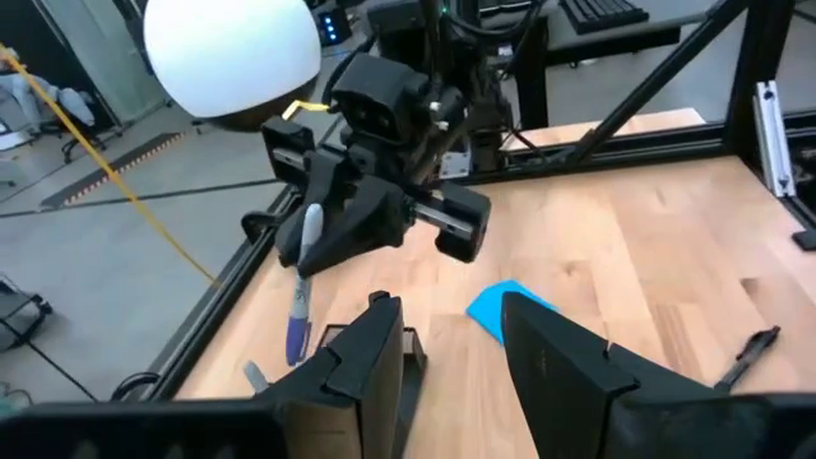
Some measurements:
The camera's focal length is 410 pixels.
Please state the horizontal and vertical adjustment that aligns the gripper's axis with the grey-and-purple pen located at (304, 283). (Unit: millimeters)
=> 79 millimeters left; 65 millimeters down.
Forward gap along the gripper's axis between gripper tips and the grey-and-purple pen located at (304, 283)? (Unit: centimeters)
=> 14.0 centimeters.
